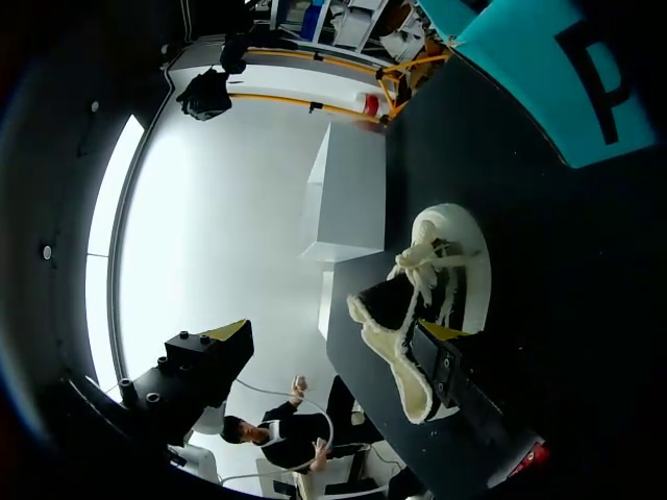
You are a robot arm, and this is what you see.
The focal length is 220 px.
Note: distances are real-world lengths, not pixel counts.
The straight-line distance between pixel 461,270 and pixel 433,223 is 0.06 metres.
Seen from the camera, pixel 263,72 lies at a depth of 1.59 metres.
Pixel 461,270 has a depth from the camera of 0.18 metres.
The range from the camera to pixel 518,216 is 0.16 metres.
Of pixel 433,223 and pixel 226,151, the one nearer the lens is pixel 433,223.
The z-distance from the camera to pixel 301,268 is 1.71 metres.
